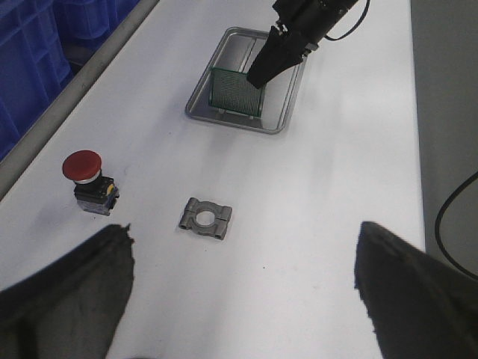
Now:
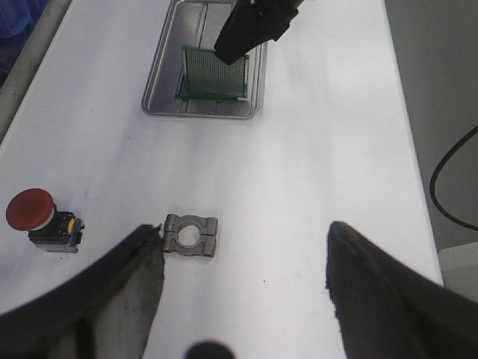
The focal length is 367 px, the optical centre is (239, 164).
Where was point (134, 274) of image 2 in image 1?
on the gripper
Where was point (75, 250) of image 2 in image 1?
[108, 214]
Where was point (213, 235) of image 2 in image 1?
[226, 221]
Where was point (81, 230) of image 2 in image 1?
[116, 198]
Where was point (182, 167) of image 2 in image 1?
[209, 163]
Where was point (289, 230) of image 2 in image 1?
[294, 230]
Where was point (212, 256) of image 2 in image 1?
[222, 238]
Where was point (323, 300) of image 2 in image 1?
[314, 292]
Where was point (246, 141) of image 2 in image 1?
[268, 151]
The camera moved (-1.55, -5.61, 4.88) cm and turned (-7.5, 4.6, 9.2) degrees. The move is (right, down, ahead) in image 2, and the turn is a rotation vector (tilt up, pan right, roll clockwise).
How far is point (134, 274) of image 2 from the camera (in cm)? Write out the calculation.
Match in image 1: it moves with the camera, so can't triangulate
Depth by eye ≈ 9.1 cm
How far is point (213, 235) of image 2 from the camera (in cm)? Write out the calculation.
Match in image 1: (226, 221)
Lens distortion: small
With the camera's turn undone = (226, 221) rotated by (7.5, -4.6, -9.2) degrees = (202, 177)
Parallax in y = 177 - 235 = -58 px
Pixels from centre = 177 - 164 = 13 px
Depth = (focal length * move down - pixels from centre * move ahead) / parallax = (367 * (-5.61) - 13 * 4.88) / (-58) = (-2058.87 - 63.44) / (-58) = -2122.31 / (-58) = 36.6 cm
